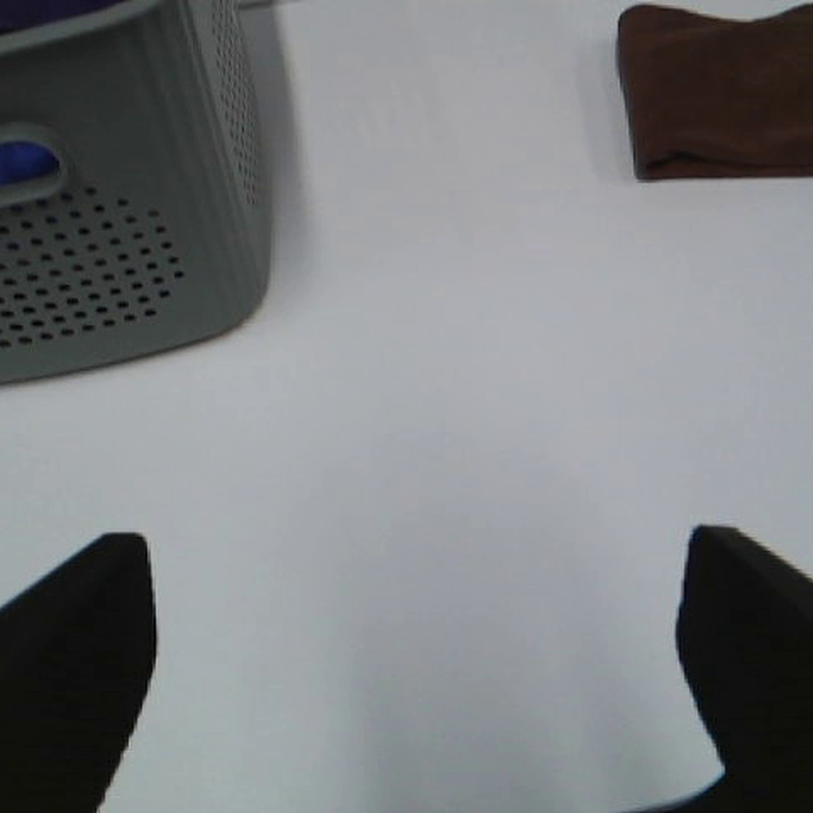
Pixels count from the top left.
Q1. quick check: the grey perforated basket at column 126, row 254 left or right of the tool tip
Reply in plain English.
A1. Measured against the claw, the grey perforated basket lies left.

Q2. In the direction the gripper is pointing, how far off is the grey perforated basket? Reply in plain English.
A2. Projected onto the approach axis, the distance from the fingertips to the grey perforated basket comes to 285 millimeters.

